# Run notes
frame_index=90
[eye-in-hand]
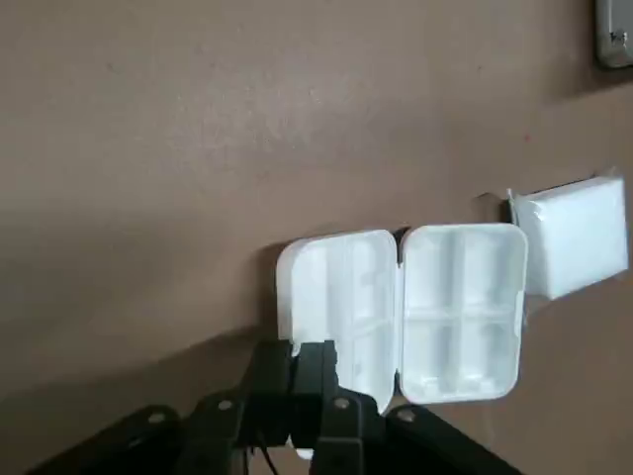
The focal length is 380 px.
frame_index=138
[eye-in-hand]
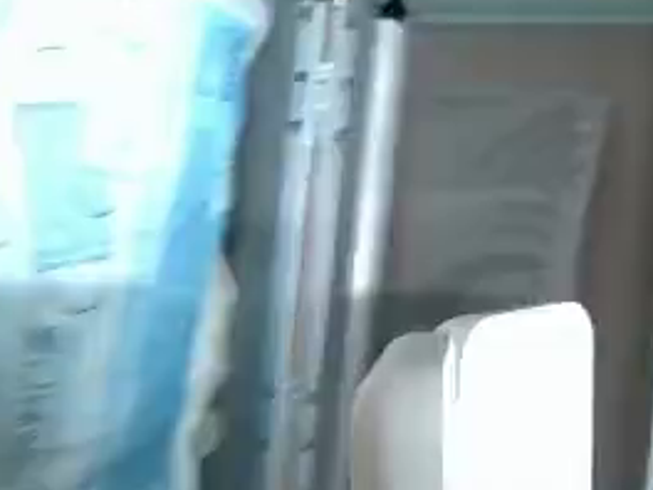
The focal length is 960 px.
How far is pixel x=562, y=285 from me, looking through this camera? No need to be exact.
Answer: ~0.37 meters
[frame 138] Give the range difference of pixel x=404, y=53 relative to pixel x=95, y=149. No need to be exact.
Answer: ~0.07 meters
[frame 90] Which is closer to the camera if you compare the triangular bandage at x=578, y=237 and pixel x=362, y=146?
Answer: Pixel x=362, y=146
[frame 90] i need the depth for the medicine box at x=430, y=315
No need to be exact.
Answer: ~0.23 meters
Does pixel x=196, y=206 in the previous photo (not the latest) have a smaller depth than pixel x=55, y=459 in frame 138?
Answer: Yep
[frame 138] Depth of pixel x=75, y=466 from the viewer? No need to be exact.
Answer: ~0.38 meters
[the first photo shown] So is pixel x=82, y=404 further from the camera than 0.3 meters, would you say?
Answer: Nope
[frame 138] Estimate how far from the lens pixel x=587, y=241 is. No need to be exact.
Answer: ~0.37 meters
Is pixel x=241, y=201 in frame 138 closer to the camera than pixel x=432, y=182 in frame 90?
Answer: Nope
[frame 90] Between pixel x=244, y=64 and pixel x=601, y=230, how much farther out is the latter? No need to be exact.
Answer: ~0.08 meters
